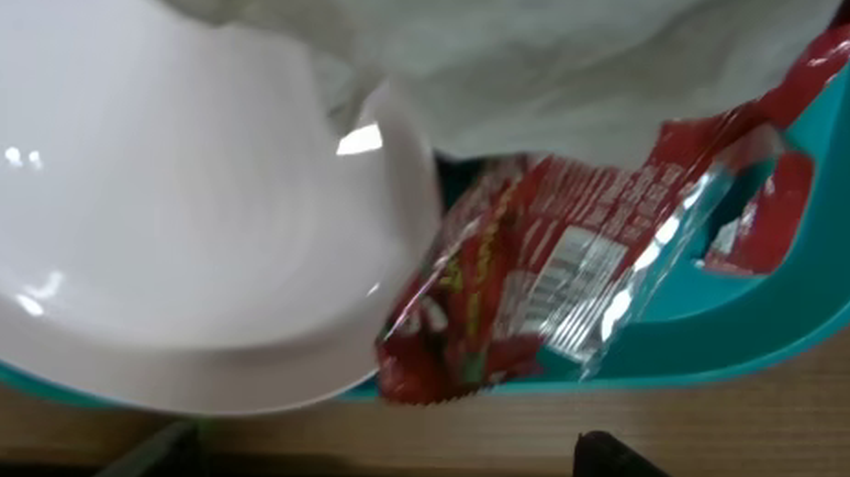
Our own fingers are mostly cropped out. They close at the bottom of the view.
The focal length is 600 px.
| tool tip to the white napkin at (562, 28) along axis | 0.02m. |
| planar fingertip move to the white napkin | Right by 0.03m and up by 0.06m. |
